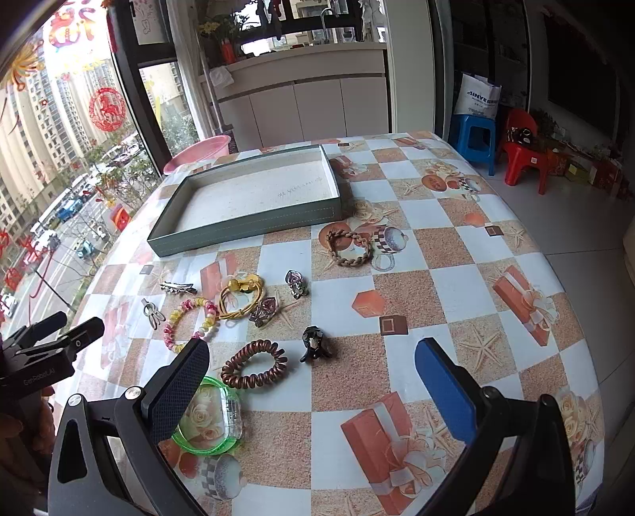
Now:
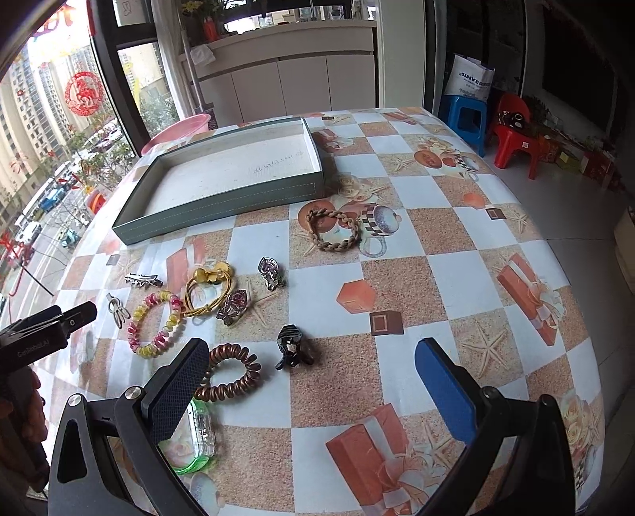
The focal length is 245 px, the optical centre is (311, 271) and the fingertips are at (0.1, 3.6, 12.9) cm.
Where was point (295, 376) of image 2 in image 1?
[316, 368]
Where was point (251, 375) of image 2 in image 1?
[279, 366]
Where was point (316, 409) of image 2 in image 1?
[333, 395]
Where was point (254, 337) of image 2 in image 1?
[282, 337]
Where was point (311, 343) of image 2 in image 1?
[330, 342]
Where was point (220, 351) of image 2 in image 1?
[254, 346]
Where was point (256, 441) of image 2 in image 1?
[280, 424]
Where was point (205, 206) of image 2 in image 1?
[235, 225]
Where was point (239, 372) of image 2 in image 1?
[268, 365]
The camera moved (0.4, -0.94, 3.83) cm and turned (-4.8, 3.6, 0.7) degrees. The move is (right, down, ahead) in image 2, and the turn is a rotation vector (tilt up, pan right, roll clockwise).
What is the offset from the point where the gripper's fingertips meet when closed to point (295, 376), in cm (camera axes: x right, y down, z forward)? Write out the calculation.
In image 1: (316, 368)
Lens distortion: small
Without the rotation = (316, 368) rotated by (4.8, -3.6, -0.7) degrees = (302, 345)
Parallax in y = 345 - 376 = -31 px
Pixels from centre = 345 - 271 = 74 px
Depth = (focal length * move down - pixels from centre * move ahead) / parallax = (245 * (-0.94) - 74 * 3.83) / (-31) = (-230.3 - 283.42) / (-31) = -513.72 / (-31) = 16.6 cm
Right of the camera ≈ -1.2 cm
Down from the camera ≈ 7.6 cm
From the fingertips = (right, down, depth) - fingertips = (-1.2, 7.6, 16.6) - (0.1, 3.6, 12.9) = (-1.3, 4.0, 3.7) cm
Between the fingers? no
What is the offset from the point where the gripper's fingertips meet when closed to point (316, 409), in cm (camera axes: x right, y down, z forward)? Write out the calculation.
In image 1: (333, 395)
Lens distortion: large, but it has little effect on this depth
Without the rotation = (333, 395) rotated by (4.8, -3.6, -0.7) degrees = (318, 370)
Parallax in y = 370 - 409 = -39 px
Pixels from centre = 370 - 271 = 99 px
Depth = (focal length * move down - pixels from centre * move ahead) / parallax = (245 * (-0.94) - 99 * 3.83) / (-39) = (-230.3 - 379.17) / (-39) = -609.47 / (-39) = 15.6 cm
Right of the camera ≈ 0.4 cm
Down from the camera ≈ 9.9 cm
From the fingertips = (right, down, depth) - fingertips = (0.4, 9.9, 15.6) - (0.1, 3.6, 12.9) = (0.3, 6.3, 2.7) cm
Between the fingers? no
